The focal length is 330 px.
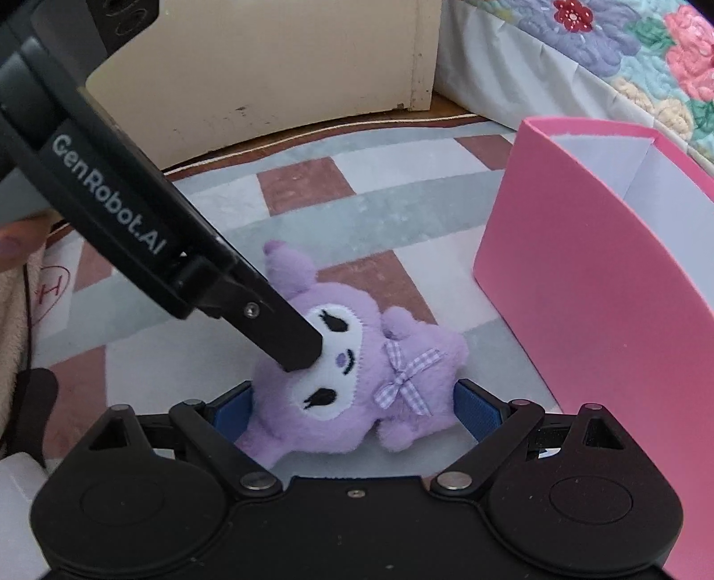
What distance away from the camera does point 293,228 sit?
23.0 cm

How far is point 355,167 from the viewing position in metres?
0.273

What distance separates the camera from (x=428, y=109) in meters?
0.357

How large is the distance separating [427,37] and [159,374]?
407 mm

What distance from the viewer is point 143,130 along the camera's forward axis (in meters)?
0.244

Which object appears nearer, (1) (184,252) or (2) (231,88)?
(1) (184,252)

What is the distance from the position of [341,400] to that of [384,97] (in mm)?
343

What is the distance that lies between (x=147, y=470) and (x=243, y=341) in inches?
5.17

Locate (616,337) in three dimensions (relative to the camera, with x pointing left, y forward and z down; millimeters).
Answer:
(-110, 107, 11)

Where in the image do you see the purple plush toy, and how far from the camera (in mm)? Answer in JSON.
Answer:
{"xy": [353, 379], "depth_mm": 132}

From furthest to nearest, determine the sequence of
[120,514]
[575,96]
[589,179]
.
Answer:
1. [575,96]
2. [589,179]
3. [120,514]

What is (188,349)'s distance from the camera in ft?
0.583

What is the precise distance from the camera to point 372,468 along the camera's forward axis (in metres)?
0.145

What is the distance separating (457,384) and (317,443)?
0.208 feet

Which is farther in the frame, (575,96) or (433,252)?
(575,96)

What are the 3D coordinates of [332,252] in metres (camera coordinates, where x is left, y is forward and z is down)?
(0.014, 0.217, -0.038)

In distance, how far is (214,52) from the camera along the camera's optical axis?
0.217 meters

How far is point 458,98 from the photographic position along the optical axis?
36.0 centimetres

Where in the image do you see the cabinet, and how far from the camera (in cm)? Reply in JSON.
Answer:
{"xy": [277, 72], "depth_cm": 25.9}
